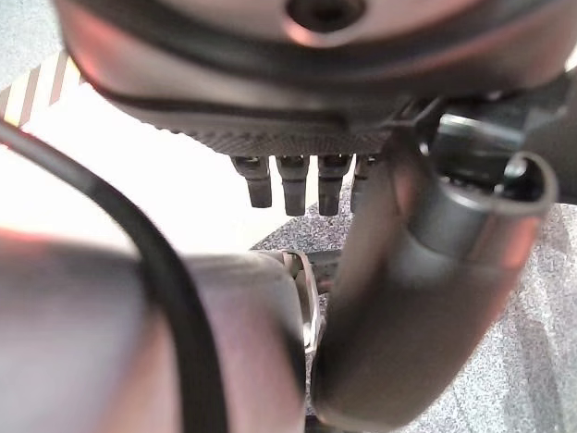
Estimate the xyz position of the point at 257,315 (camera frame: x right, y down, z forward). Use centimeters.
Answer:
(-1.0, 3.3, 9.2)

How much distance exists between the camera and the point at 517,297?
0.471 metres

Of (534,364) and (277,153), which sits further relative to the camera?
(534,364)

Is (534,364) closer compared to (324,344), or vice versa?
(324,344)

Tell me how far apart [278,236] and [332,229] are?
9.5 cm

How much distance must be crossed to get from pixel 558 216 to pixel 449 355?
647mm

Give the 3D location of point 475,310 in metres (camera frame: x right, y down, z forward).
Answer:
(0.039, 0.020, 0.056)

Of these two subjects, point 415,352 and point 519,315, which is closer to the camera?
point 415,352

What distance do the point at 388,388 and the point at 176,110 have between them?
83 millimetres

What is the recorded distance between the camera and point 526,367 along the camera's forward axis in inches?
17.81

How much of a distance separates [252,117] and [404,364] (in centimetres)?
6.7

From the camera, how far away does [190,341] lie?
6.3 centimetres

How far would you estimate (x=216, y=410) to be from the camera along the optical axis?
6.7cm

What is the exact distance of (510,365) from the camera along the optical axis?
1.486 feet

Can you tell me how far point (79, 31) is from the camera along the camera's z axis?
5.1 centimetres

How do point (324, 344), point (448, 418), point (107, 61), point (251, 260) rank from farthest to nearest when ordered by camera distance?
point (448, 418) > point (251, 260) > point (324, 344) > point (107, 61)

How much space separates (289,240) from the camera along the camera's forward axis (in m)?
0.480

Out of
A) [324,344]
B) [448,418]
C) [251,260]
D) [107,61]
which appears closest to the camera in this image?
[107,61]

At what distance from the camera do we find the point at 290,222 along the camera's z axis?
487 millimetres

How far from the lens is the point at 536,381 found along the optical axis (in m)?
0.449

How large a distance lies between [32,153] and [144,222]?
0.023m

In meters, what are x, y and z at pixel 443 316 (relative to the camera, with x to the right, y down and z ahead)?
(0.033, 0.021, 0.057)
